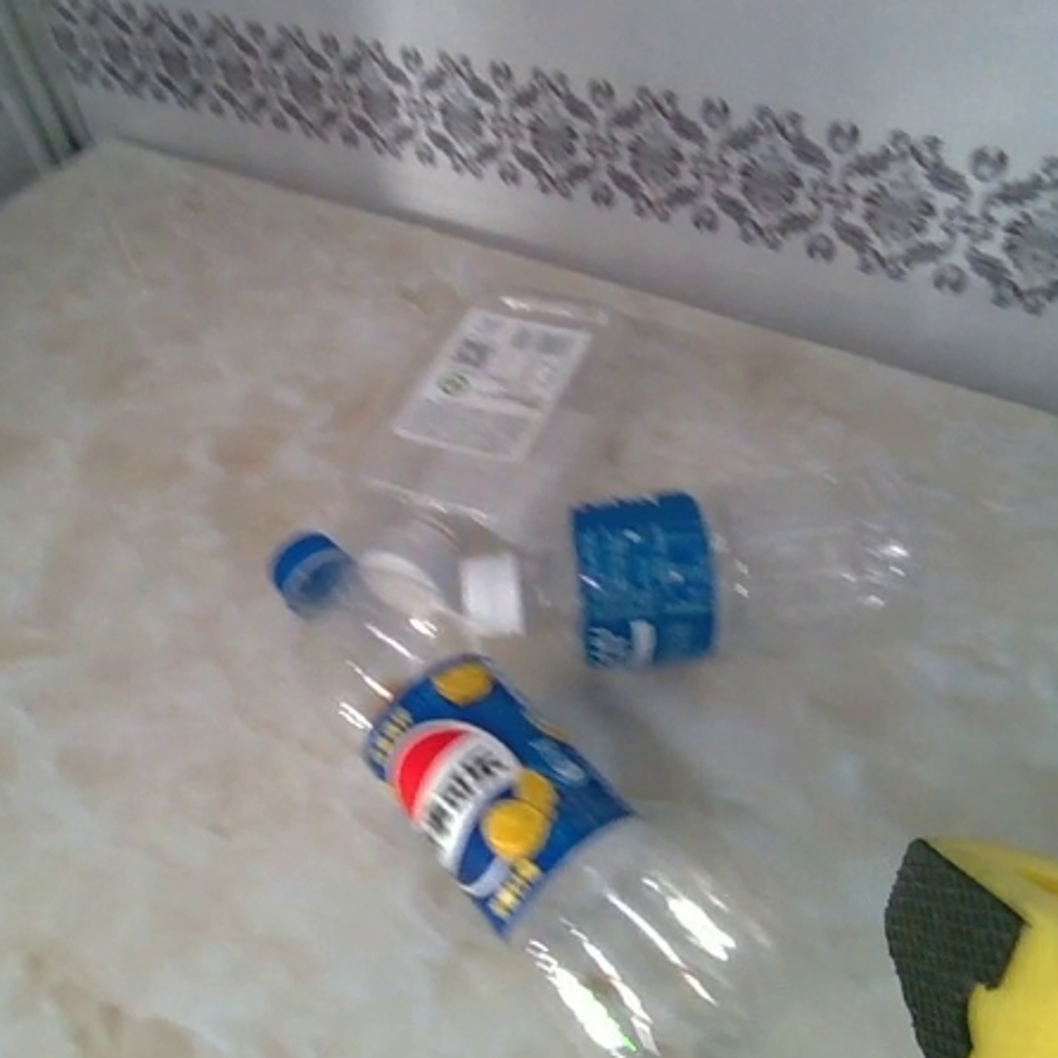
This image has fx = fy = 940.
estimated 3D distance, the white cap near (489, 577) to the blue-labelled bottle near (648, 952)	5.5 inches
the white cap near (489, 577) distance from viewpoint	13.8 inches
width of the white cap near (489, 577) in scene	0.9 inches
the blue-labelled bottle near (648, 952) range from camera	10.5 inches
